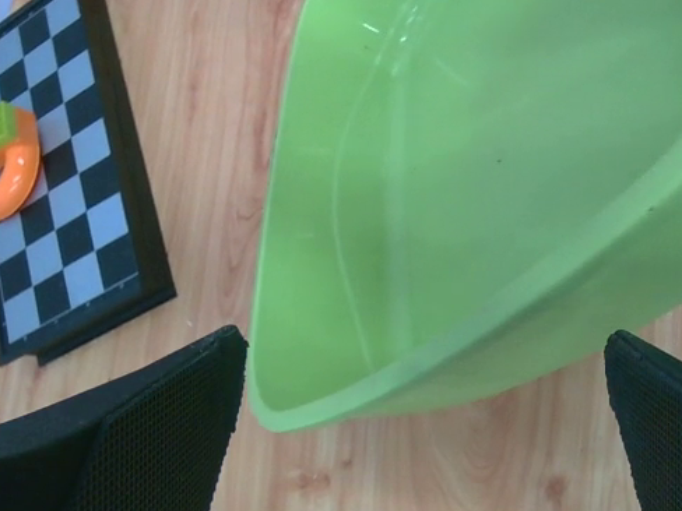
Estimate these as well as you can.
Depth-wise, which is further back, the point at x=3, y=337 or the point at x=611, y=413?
the point at x=3, y=337
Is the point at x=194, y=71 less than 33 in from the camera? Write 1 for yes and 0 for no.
1
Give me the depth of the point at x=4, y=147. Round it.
about 21 in
